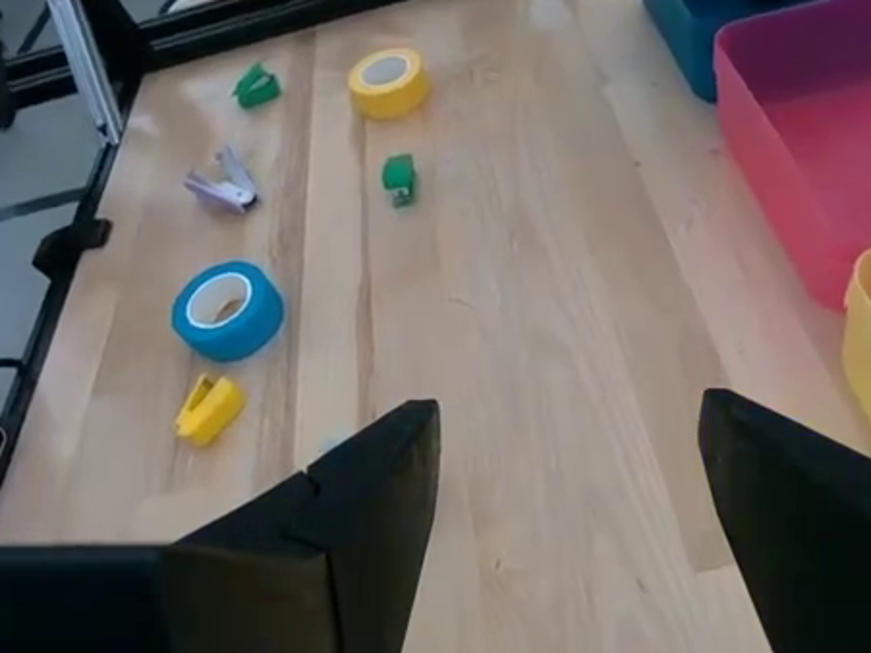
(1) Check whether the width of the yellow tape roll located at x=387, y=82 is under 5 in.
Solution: Yes
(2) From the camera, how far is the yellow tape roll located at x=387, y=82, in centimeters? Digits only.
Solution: 50
